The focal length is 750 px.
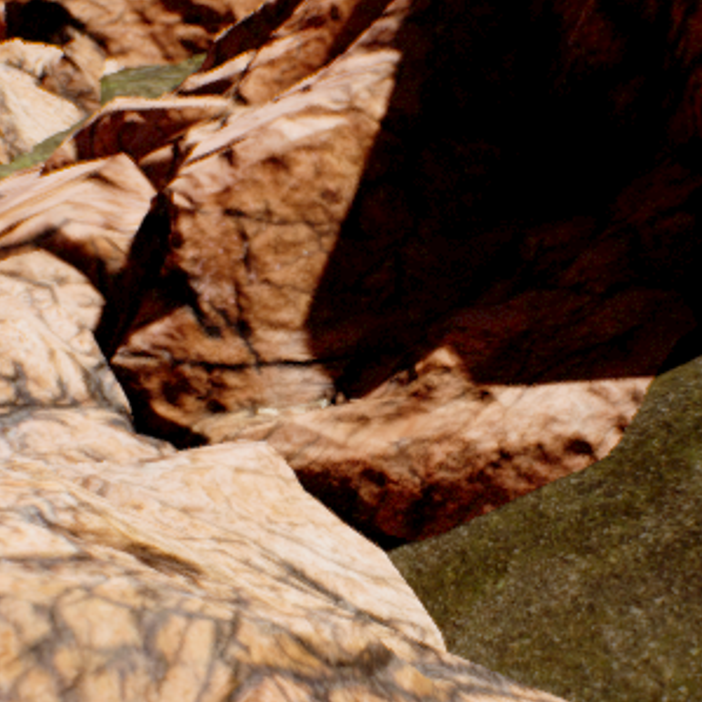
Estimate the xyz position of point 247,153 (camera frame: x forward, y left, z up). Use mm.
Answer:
(14817, 1928, 3686)

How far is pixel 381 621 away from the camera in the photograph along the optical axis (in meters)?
8.89

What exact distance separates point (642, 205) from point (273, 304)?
676 centimetres

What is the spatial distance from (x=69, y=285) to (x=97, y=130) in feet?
25.6

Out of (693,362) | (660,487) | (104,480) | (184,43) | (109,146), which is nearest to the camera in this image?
(660,487)

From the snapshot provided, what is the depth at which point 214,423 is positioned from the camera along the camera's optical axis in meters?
13.0

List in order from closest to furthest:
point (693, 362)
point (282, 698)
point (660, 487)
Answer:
point (282, 698)
point (660, 487)
point (693, 362)

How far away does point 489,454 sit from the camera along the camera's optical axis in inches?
417

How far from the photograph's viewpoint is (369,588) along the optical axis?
9.41 meters

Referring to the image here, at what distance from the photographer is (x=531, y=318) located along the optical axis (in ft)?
39.7

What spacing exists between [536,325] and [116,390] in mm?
7254

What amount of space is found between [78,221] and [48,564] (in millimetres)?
13087

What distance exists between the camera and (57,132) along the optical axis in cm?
2983

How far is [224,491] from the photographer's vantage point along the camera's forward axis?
1002cm

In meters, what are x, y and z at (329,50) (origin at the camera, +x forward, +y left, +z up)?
(20.26, 0.49, 7.68)

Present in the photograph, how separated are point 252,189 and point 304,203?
0.99 m

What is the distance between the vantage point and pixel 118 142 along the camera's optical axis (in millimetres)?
21280

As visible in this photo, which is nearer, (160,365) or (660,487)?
(660,487)

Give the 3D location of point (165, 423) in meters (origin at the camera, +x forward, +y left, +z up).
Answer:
(13.18, 3.19, -1.32)

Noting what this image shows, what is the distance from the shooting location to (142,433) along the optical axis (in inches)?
537

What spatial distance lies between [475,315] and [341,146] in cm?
487

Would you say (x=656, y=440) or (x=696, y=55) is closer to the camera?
(x=656, y=440)

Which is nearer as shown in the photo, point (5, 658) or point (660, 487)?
point (5, 658)
